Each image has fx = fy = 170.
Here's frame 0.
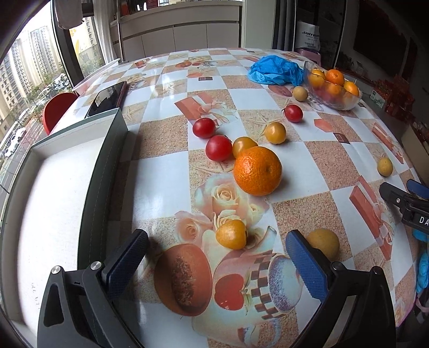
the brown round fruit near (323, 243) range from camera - 8.8 cm
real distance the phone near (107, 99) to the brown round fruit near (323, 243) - 37.1 cm
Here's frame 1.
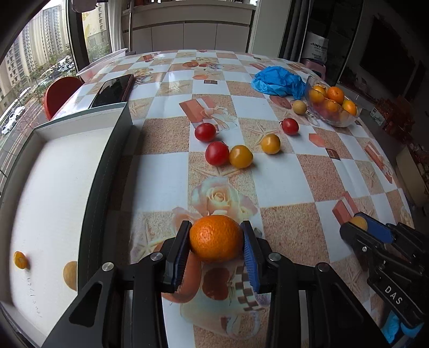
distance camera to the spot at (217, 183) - 15.5 cm
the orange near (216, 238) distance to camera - 9.0 cm
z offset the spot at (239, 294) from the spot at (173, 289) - 4.2 cm
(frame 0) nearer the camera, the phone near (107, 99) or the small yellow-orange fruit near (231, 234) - The small yellow-orange fruit
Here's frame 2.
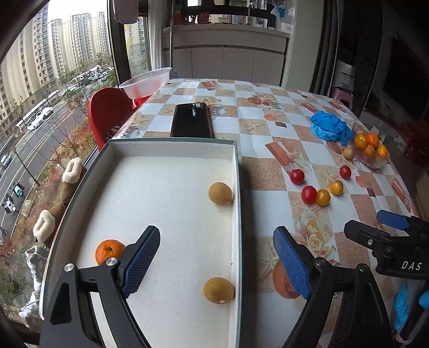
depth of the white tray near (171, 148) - 24.3 cm
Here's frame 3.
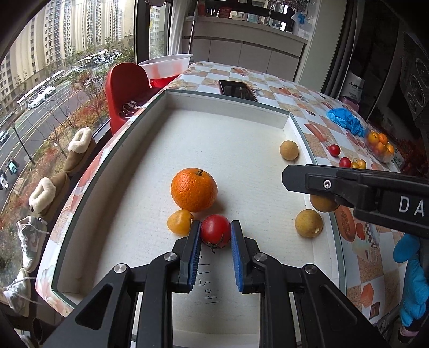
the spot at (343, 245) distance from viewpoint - 13.8 cm
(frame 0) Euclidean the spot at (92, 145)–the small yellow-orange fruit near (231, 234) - 20.5 cm
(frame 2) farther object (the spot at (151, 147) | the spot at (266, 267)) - The spot at (151, 147)
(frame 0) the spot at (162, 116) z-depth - 19.7 cm
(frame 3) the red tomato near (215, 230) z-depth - 10.8 cm
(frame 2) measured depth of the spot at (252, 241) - 17.5 cm
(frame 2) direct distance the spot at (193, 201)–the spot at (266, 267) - 11.6 cm
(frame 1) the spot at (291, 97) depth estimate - 28.1 cm
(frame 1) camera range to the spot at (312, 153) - 19.1 cm
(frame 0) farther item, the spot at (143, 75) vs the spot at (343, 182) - The spot at (143, 75)
